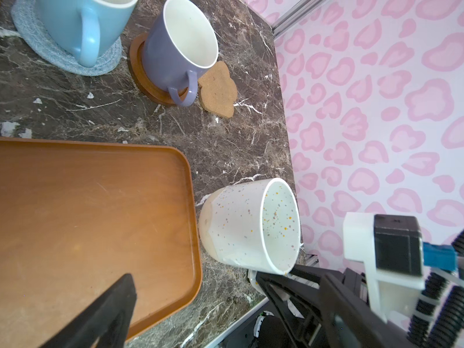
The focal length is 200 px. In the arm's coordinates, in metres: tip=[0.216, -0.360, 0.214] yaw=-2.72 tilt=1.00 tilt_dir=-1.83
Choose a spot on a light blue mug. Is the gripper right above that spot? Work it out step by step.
Light blue mug: at (74, 27)
Spot straight below the gripper: (105, 251)
Offset right in the image ≈ -0.068 m
Offset up in the image ≈ 0.202 m
Image right, in the arm's axes = (cos(yaw), sin(yaw)) = (cos(-2.72), sin(-2.72)) = (-0.912, -0.409)
Image up, in the arm's axes = (-sin(yaw), cos(yaw)) = (0.409, -0.912)
Move = offset right × image right + offset up × image up = -0.068 × (-0.912, -0.409) + 0.202 × (0.409, -0.912) = (0.145, -0.156) m
New position = tip + move = (0.216, -0.360) + (0.145, -0.156) = (0.361, -0.516) m
Length of the move = √(0.145² + (-0.156)²) = 0.213 m
Lined up (within 0.02 m)? 0.213 ≥ 0.02, so no
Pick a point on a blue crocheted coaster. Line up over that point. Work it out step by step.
Blue crocheted coaster: at (44, 51)
Spot straight below the gripper: (105, 251)
Offset right in the image ≈ -0.088 m
Offset up in the image ≈ 0.206 m
Image right, in the arm's axes = (cos(yaw), sin(yaw)) = (cos(-2.72), sin(-2.72)) = (-0.912, -0.409)
Image up, in the arm's axes = (-sin(yaw), cos(yaw)) = (0.409, -0.912)
Move = offset right × image right + offset up × image up = -0.088 × (-0.912, -0.409) + 0.206 × (0.409, -0.912) = (0.165, -0.152) m
New position = tip + move = (0.216, -0.360) + (0.165, -0.152) = (0.381, -0.512) m
Length of the move = √(0.165² + (-0.152)²) = 0.224 m
Lined up before the move (within 0.02 m)? 0.224 ≥ 0.02, so no
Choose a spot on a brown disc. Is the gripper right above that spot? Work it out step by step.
Brown disc: at (147, 87)
Spot straight below the gripper: (105, 251)
Offset right in the image ≈ 0.026 m
Offset up in the image ≈ 0.217 m
Image right, in the arm's axes = (cos(yaw), sin(yaw)) = (cos(-2.72), sin(-2.72)) = (-0.912, -0.409)
Image up, in the arm's axes = (-sin(yaw), cos(yaw)) = (0.409, -0.912)
Move = offset right × image right + offset up × image up = 0.026 × (-0.912, -0.409) + 0.217 × (0.409, -0.912) = (0.065, -0.209) m
New position = tip + move = (0.216, -0.360) + (0.065, -0.209) = (0.281, -0.569) m
Length of the move = √(0.065² + (-0.209)²) = 0.219 m
Lined up (within 0.02 m)? 0.219 ≥ 0.02, so no
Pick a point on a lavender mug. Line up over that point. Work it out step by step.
Lavender mug: at (176, 51)
Spot straight below the gripper: (105, 251)
Offset right in the image ≈ 0.027 m
Offset up in the image ≈ 0.221 m
Image right, in the arm's axes = (cos(yaw), sin(yaw)) = (cos(-2.72), sin(-2.72)) = (-0.912, -0.409)
Image up, in the arm's axes = (-sin(yaw), cos(yaw)) = (0.409, -0.912)
Move = offset right × image right + offset up × image up = 0.027 × (-0.912, -0.409) + 0.221 × (0.409, -0.912) = (0.066, -0.213) m
New position = tip + move = (0.216, -0.360) + (0.066, -0.213) = (0.282, -0.573) m
Length of the move = √(0.066² + (-0.213)²) = 0.223 m
Lined up before the move (within 0.02 m)? 0.223 ≥ 0.02, so no
